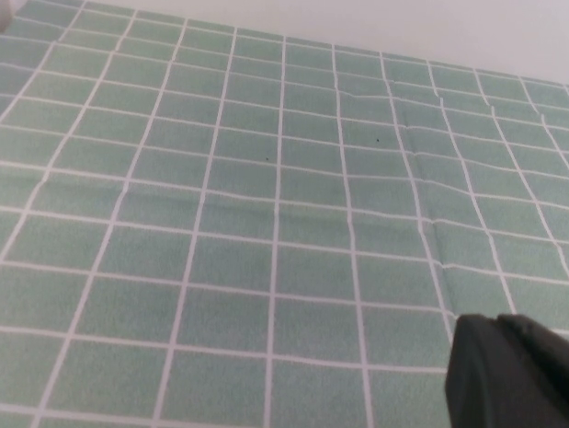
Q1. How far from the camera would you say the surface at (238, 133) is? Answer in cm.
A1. 55.4

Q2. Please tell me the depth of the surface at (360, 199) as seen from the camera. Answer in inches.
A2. 19.3

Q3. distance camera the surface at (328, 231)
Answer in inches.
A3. 17.8

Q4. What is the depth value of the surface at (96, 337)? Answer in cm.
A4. 35.3

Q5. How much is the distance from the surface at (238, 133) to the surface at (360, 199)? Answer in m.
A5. 0.146

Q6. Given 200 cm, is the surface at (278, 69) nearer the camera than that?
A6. Yes

